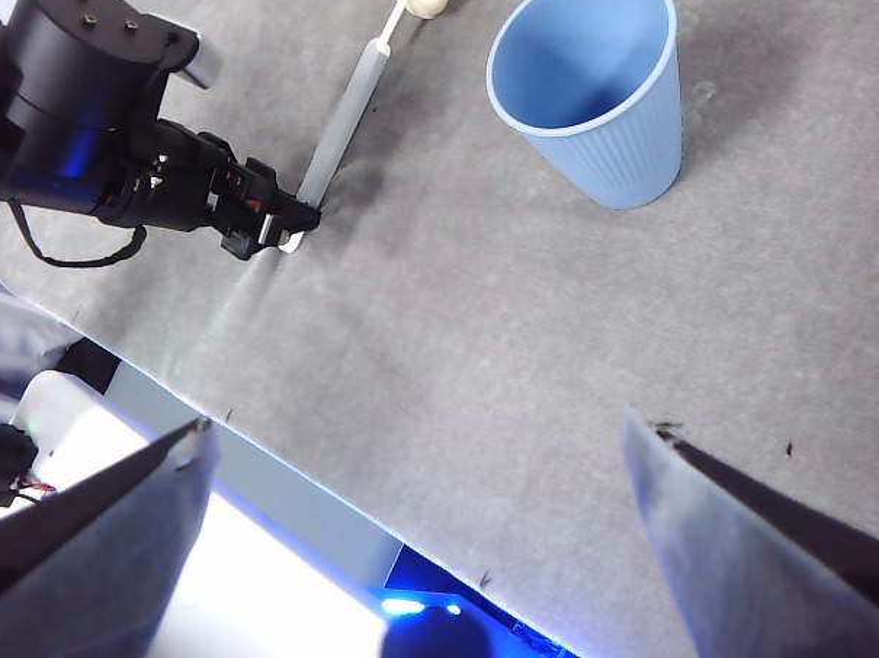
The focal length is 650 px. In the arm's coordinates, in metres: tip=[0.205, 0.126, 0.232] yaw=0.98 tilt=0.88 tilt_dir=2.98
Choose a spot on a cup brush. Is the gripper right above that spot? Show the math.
Cup brush: pixel (349, 114)
Spot straight below the gripper: (629, 526)
Error right in the image ≈ -0.162 m
Error up in the image ≈ 0.287 m
Image right, in the arm's axes = (cos(yaw), sin(yaw)) = (cos(0.98), sin(0.98)) = (0.557, 0.830)
Image up, in the arm's axes = (-sin(yaw), cos(yaw)) = (-0.830, 0.557)
Move = error right * image right + error up * image up = -0.162 * (0.557, 0.830) + 0.287 * (-0.830, 0.557) = (-0.328, 0.025) m
Target = tip + move = (0.205, 0.126) + (-0.328, 0.025) = (-0.123, 0.151) m
Length of the move = sqrt((-0.328)^2 + 0.025^2) = 0.329 m
Lined up (within 0.02 m)? 0.329 >= 0.02, so no
